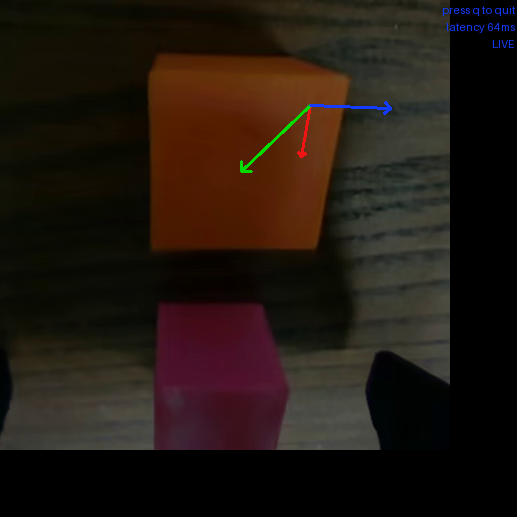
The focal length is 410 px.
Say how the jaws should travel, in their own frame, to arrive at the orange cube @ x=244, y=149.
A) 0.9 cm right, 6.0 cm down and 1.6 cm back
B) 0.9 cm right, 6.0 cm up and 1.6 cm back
B)
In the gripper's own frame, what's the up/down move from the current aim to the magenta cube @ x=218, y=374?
1.4 cm up.
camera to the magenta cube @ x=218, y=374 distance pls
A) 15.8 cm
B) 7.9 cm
B)
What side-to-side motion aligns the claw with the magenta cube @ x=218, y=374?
0.7 cm right.
